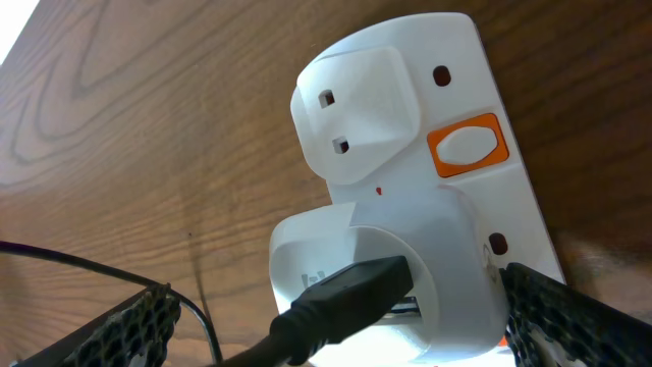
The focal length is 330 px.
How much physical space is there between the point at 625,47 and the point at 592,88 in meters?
0.013

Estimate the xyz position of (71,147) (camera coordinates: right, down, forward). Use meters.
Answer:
(-0.232, -0.032, 0.302)

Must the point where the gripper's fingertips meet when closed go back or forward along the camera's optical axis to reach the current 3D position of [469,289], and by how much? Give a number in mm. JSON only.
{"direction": "back", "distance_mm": 19}

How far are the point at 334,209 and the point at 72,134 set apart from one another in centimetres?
31.1

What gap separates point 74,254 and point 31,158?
0.126 m

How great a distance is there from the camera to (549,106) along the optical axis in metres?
0.109

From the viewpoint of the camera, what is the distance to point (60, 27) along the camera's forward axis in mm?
290

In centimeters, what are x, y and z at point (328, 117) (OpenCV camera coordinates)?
(0.2, -2.4, 12.2)

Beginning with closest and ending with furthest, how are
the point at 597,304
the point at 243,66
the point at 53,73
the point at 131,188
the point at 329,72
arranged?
the point at 597,304, the point at 329,72, the point at 243,66, the point at 131,188, the point at 53,73

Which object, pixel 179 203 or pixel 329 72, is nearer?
pixel 329 72

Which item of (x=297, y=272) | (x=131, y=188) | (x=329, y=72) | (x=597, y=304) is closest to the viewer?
(x=597, y=304)

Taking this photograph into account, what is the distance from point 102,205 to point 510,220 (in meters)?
0.308

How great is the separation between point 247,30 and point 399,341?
0.538 feet

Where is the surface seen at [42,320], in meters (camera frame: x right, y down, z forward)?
(-0.332, 0.164, 0.388)

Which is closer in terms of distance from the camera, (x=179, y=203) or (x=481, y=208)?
(x=481, y=208)

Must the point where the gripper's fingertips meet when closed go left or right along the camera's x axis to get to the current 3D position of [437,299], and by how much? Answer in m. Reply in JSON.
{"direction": "right", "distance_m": 0.027}

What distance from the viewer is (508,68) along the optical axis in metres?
0.114

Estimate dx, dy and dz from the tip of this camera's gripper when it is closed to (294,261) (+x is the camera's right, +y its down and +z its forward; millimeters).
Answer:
(-8, -11, 5)

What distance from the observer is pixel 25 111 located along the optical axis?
1.150 feet

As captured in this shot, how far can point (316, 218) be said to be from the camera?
3.88 inches

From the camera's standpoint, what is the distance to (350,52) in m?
0.115

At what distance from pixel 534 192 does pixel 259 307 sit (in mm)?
153

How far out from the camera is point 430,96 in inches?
4.11

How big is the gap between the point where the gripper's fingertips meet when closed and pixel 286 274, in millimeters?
14

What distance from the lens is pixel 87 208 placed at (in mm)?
298

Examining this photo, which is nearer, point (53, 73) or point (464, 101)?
point (464, 101)

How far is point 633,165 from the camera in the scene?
0.326 ft
